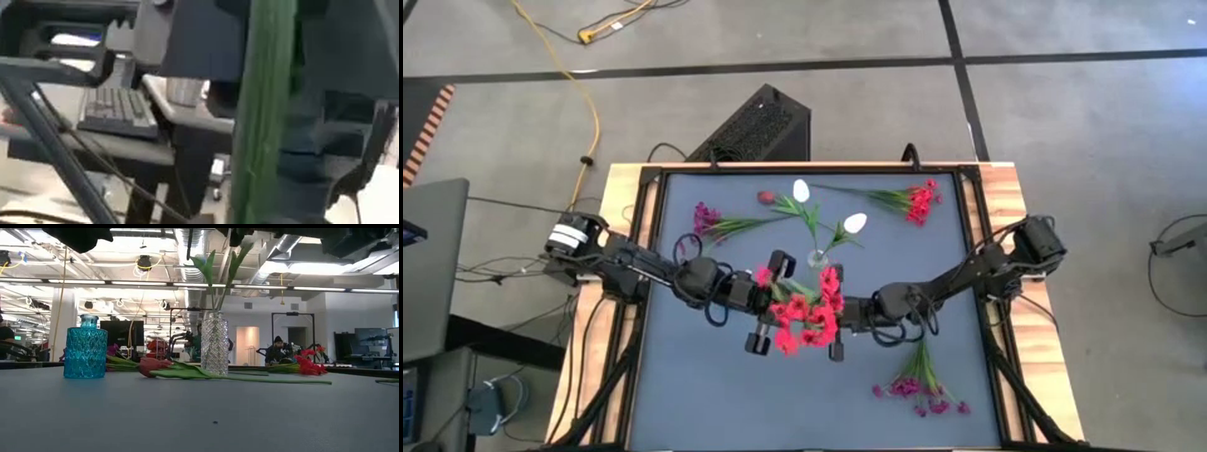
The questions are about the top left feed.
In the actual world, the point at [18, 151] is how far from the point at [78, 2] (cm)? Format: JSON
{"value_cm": 73.1}
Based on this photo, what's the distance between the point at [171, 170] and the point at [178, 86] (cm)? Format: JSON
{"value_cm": 19.8}
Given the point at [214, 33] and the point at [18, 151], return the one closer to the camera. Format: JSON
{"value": "point at [214, 33]"}
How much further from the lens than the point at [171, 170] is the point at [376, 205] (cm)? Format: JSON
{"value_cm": 189.6}
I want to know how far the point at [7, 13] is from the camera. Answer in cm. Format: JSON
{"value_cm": 15.1}
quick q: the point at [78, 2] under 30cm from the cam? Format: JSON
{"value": true}
